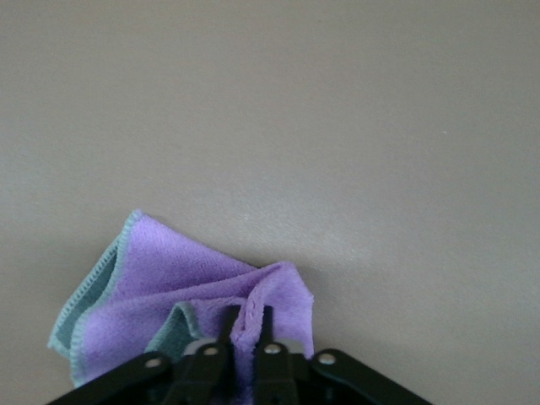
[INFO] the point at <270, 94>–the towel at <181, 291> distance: 125 millimeters
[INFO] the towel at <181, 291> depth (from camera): 168 millimeters
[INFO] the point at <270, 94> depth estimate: 200 millimeters
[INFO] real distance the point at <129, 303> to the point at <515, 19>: 293 millimeters
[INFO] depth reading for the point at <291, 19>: 208 millimeters
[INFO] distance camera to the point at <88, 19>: 203 millimeters
